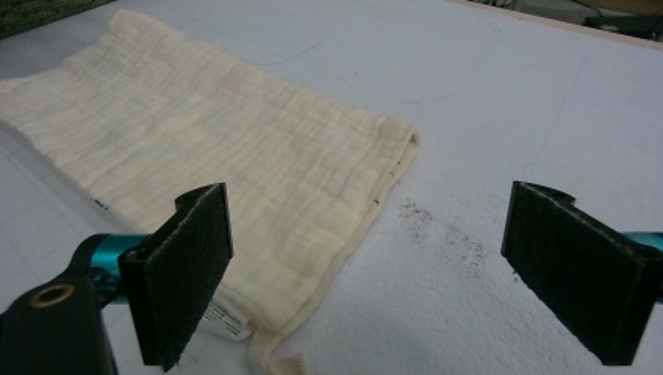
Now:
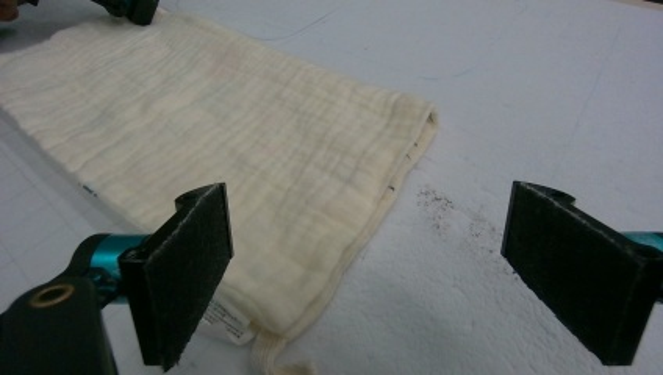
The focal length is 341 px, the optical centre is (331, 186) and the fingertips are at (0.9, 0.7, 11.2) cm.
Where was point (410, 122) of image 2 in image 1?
[394, 143]
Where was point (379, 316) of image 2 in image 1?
[362, 315]
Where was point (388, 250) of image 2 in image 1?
[372, 257]
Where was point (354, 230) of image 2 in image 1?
[342, 239]
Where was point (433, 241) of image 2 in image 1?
[413, 249]
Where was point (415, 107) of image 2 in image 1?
[399, 129]
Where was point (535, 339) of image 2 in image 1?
[501, 335]
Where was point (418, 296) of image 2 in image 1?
[398, 297]
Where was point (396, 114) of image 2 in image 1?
[382, 136]
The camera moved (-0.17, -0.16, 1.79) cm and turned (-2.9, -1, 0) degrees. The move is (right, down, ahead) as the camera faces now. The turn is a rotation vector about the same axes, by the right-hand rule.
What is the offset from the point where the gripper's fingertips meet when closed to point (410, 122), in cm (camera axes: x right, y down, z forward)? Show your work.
Match in image 1: (394, 143)
Lens distortion: small
Without the rotation = (394, 143) rotated by (2.9, 1, 0) degrees = (401, 125)
Disparity in x = 401 − 410 = -9 px, too small to triangulate
Estimated depth ≈ 19.3 cm
Right of the camera = (x − centre x) × depth ÷ focal length = (410 − 331) × 19.3 ÷ 341 = 4.5 cm
Down from the camera = (y − centre y) × depth ÷ focal length = (122 − 186) × 19.3 ÷ 341 = -3.6 cm
From the fingertips = (right, down, depth) − fingertips = (4.5, -3.6, 19.3) − (0.9, 0.7, 11.2) = (3.6, -4.3, 8.1) cm
Would closing now pinch that exact spot? no
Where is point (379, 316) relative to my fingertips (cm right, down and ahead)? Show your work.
Match in image 1: (362, 315)
Lens distortion: small
Without the rotation = (362, 315) rotated by (2.9, 1, 0) degrees = (367, 296)
Disparity in y = 296 − 316 = -20 px
Pixels from centre = 296 − 186 = 110 px
Depth = (focal length × move down − pixels from centre × move ahead) ÷ disparity = (341 × (-0.16) − 110 × 1.79) ÷ (-20) = (-54.56 − 196.9) ÷ (-20) = -251.46 ÷ (-20) = 12.6 cm
Right of the camera = (x − centre x) × depth ÷ focal length = (379 − 331) × 12.6 ÷ 341 = 1.8 cm
Down from the camera = (y − centre y) × depth ÷ focal length = (316 − 186) × 12.6 ÷ 341 = 4.8 cm
From the fingertips = (right, down, depth) − fingertips = (1.8, 4.8, 12.6) − (0.9, 0.7, 11.2) = (0.9, 4.1, 1.4) cm
Would closing now pinch that exact spot? no
